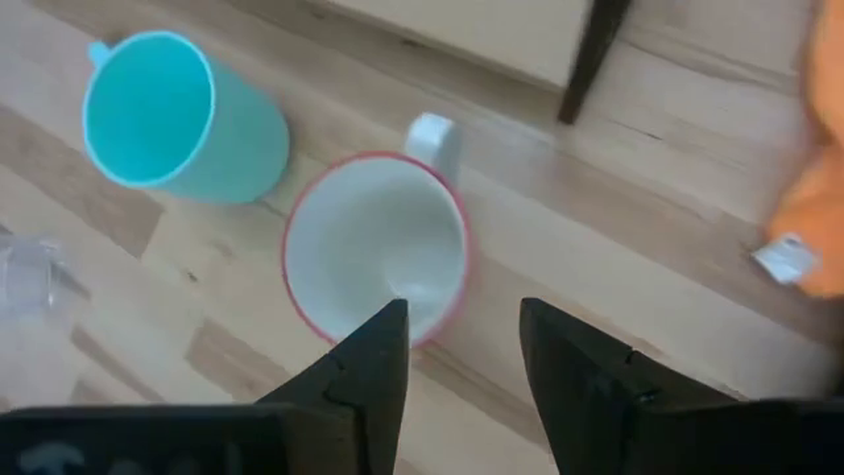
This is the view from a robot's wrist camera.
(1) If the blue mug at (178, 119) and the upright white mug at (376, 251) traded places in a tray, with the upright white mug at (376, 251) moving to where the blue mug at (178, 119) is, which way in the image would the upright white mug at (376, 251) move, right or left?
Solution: Left.
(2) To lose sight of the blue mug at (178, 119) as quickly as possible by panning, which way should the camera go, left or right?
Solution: Right.
